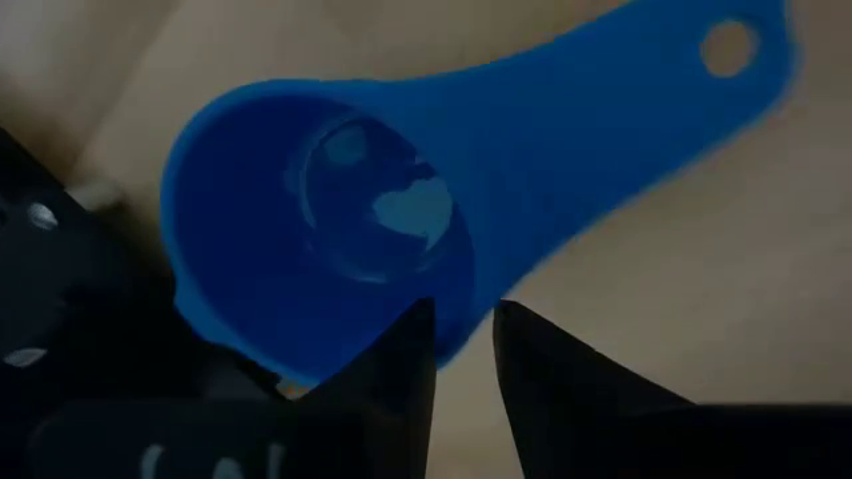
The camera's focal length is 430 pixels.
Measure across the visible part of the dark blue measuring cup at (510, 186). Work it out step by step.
Actual span ≈ 14.5 cm
Endpoints: (172, 261), (716, 142)
Span in pixels = √((716 − 172)² + (261 − 142)²) = 557 px
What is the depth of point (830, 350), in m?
0.14
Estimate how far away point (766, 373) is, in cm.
14.3
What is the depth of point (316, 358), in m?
0.12
